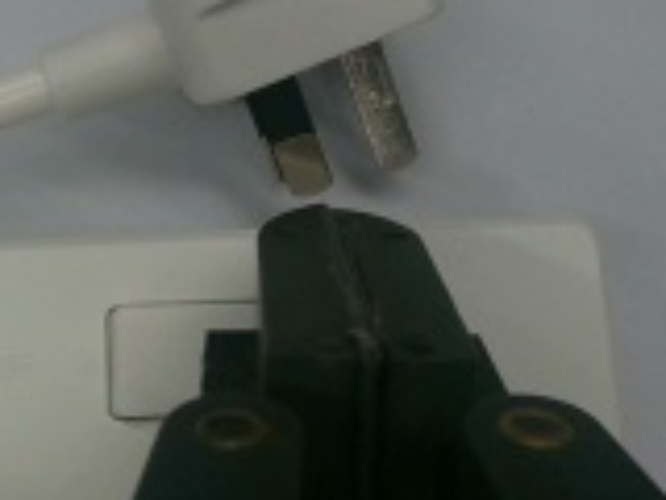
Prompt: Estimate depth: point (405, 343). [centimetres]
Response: Maybe 7.8 cm.

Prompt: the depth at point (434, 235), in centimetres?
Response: Depth: 11.7 cm.

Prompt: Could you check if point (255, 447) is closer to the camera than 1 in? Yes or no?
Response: No

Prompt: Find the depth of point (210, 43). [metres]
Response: Looks like 0.109 m.

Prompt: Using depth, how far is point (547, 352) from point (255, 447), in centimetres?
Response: The distance is about 5.7 cm.

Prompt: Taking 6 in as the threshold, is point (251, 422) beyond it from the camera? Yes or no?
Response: No

